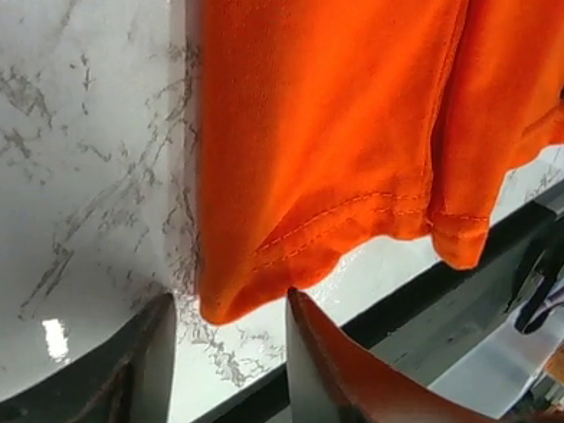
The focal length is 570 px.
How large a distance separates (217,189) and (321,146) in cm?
3.3

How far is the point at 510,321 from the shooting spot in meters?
0.48

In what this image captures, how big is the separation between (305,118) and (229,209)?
0.03 metres

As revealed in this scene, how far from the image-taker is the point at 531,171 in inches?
11.92

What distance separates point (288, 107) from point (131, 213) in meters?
0.04

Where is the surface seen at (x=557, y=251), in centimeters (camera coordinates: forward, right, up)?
(40.8, 19.1, -2.8)

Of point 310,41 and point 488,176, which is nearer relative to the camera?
point 310,41

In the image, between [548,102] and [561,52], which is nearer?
[561,52]

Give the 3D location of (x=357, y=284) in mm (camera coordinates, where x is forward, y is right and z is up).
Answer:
(229, 30, -29)

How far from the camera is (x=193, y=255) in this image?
14.4 centimetres

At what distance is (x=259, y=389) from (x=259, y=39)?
0.17m

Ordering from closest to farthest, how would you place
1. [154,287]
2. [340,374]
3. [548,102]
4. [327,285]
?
[340,374] < [154,287] < [327,285] < [548,102]

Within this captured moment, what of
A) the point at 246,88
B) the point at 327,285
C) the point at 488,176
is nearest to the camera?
the point at 246,88

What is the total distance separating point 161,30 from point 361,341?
0.21 meters

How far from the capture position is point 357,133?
0.16 metres

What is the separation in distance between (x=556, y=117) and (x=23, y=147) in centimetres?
23.4

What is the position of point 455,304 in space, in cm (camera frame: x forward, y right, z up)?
(34.2, 10.2, -5.5)

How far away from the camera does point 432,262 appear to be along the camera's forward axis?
0.28 m

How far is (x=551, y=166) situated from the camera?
0.33 meters

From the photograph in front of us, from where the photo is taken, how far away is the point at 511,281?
40.0 centimetres

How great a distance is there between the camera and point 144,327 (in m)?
0.11

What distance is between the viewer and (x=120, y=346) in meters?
0.10

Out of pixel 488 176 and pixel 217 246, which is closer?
pixel 217 246
